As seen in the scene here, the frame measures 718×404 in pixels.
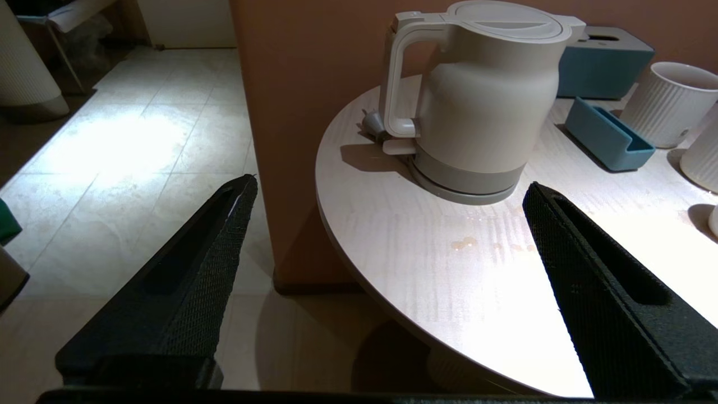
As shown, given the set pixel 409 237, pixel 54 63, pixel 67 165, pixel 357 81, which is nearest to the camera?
pixel 409 237

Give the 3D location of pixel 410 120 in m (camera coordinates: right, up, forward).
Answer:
(0.058, 0.097, 0.408)

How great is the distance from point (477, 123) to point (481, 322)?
0.591ft

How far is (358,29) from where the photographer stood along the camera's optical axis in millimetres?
563

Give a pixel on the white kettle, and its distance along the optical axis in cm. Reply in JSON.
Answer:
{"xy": [483, 96], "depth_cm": 32.6}

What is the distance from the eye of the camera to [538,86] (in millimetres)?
323

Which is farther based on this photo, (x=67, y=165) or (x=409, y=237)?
(x=67, y=165)

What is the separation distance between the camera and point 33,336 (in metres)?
0.71

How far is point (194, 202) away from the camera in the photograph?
102.2 centimetres

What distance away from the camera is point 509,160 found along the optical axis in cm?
37.5

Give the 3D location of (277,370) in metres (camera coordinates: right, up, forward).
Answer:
(-0.203, -0.408, 0.912)

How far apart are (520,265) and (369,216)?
157 millimetres

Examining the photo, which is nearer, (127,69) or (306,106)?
(306,106)

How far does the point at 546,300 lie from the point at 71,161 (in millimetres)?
1280

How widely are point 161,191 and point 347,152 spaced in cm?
75.9

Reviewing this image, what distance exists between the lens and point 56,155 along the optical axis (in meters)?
1.09

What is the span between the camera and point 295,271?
3.377 ft

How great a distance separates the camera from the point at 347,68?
0.61m
